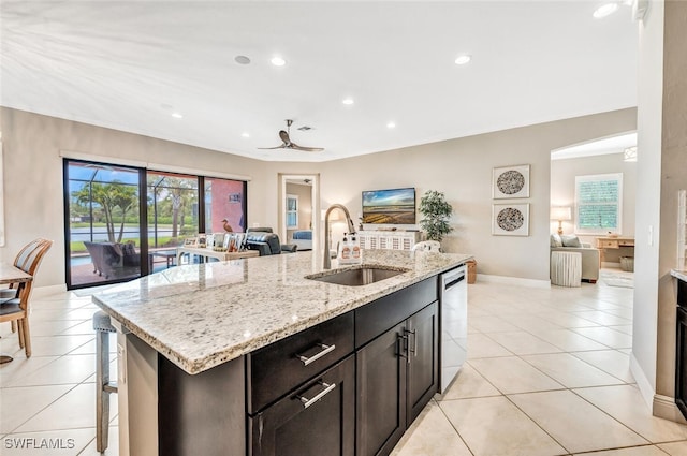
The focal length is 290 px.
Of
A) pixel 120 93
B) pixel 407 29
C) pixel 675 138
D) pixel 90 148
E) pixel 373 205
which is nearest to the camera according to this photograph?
pixel 675 138

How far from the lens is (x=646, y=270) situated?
1.97 metres

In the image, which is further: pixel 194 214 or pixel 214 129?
pixel 194 214

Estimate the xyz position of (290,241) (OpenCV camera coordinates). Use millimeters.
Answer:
(-1761, 463, 9688)

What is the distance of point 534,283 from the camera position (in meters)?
4.88

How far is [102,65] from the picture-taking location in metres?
3.08

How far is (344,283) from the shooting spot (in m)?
1.92

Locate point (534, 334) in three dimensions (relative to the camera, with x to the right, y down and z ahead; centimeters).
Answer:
(193, 108, 296)

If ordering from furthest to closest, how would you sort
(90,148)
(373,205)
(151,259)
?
(373,205) → (151,259) → (90,148)

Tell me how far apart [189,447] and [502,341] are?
278 centimetres

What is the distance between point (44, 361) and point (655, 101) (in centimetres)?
482

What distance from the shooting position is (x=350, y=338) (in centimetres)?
110

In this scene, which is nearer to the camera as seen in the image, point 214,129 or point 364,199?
point 214,129

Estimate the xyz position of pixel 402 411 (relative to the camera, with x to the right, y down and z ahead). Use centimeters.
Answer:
(29, 91, 145)

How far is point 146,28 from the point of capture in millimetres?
2482

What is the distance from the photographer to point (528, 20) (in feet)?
7.98

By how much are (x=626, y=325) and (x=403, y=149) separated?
183 inches

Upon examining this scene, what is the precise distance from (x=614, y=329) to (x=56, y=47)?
618 centimetres

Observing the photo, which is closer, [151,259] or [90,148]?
[90,148]

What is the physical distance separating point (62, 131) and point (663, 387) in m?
7.26

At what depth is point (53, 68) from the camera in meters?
3.14

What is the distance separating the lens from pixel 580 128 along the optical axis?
14.8 ft

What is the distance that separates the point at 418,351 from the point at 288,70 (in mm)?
3065
